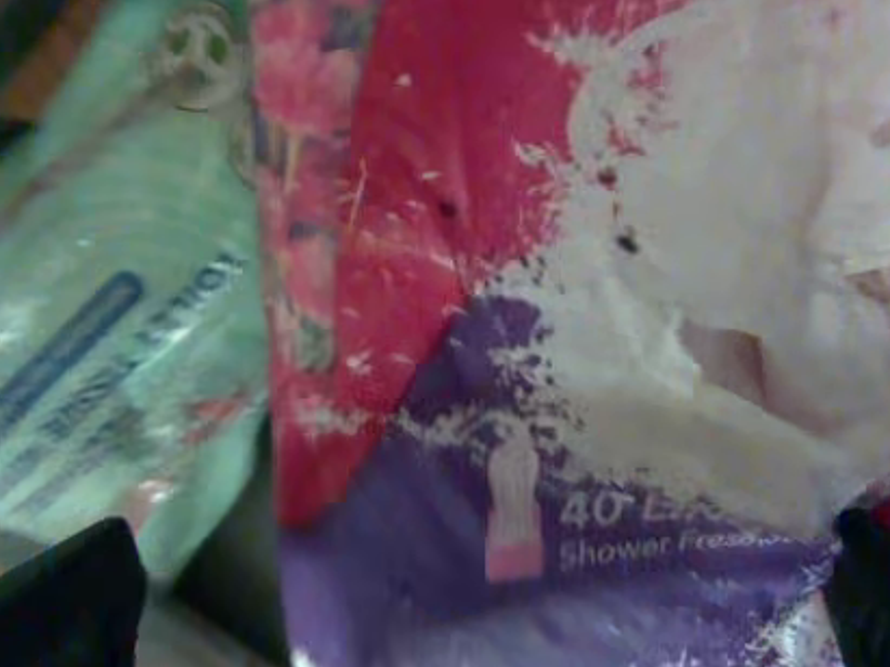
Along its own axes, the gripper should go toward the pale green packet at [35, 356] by 2.5 inches left and 0.8 inches up.
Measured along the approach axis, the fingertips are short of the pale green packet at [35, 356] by 0.7 inches.
